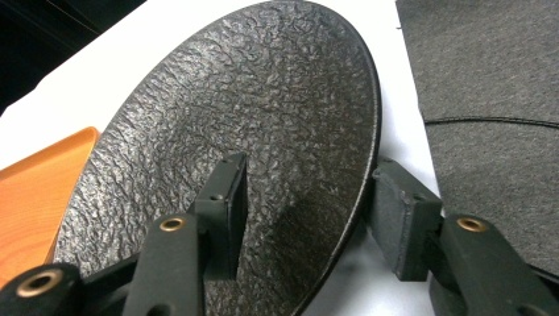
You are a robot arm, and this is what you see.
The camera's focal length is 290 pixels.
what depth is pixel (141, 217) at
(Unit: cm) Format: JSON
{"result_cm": 16.5}
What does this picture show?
A black gripper is positioned around the rim of a dark, round object with a wrinkled, textured surface, above a white surface.
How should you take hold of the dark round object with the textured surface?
Close your fingers on its thin rim, with one finger on each side of the edge.
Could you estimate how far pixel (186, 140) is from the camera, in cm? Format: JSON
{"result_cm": 17.6}
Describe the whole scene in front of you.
A large, dark, round object with a crinkled surface fills the middle of the view, and the two black fingers of your gripper are on either side of its rim. It is over a white surface, with part of an orange object at the left. On the right is a grey, fabric-like surface with a dark cord running across it.
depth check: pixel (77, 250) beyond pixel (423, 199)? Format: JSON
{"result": true}
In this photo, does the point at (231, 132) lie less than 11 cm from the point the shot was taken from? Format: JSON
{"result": false}
